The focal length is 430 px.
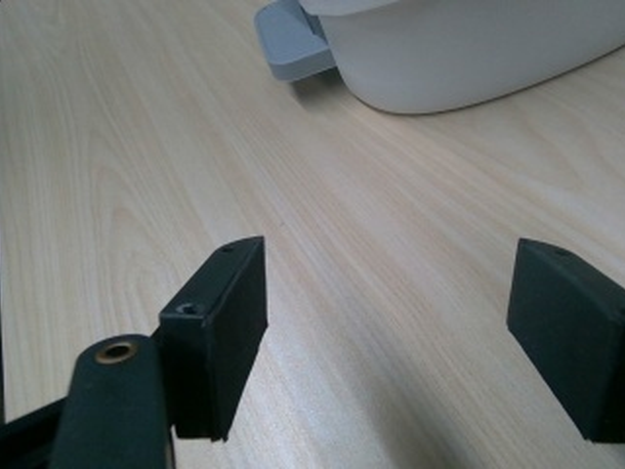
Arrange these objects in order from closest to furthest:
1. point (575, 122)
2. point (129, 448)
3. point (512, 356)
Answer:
point (129, 448), point (512, 356), point (575, 122)

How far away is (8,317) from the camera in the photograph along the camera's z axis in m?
0.213

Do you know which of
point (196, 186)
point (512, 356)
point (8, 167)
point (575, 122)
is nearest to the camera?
point (512, 356)

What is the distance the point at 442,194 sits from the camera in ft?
0.564

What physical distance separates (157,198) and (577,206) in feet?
0.640

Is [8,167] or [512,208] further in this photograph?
[8,167]

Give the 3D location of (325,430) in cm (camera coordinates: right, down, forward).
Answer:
(0.4, 6.3, 13.6)

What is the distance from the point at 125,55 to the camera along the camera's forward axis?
1.092 feet

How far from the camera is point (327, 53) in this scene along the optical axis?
20.5 cm

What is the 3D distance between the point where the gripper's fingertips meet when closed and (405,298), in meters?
0.047

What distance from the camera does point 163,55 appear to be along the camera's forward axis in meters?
0.315

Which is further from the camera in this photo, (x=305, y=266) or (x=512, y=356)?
(x=305, y=266)

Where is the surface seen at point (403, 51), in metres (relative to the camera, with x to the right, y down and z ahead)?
(0.037, -0.074, 0.168)

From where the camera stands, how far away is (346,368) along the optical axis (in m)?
0.145

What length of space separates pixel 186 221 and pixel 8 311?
0.312 feet

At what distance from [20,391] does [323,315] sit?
0.132 meters

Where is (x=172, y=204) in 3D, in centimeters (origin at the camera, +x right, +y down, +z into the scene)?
(-7.0, -1.5, 22.1)

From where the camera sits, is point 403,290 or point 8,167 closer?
point 403,290

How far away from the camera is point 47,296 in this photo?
0.213 m

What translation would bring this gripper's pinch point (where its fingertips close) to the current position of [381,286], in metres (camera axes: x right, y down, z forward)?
(0.008, 0.013, 0.047)

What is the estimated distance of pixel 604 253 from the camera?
13.8cm

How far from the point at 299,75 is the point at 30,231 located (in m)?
0.171

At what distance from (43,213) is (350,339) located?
0.199 m

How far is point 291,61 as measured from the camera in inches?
8.15

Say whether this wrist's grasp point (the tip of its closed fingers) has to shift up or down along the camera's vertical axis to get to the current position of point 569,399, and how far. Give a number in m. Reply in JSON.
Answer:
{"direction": "down", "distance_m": 0.024}

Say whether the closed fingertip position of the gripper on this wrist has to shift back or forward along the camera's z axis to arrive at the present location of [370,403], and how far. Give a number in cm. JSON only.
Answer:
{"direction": "forward", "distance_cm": 2.5}

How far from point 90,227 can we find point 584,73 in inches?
10.03
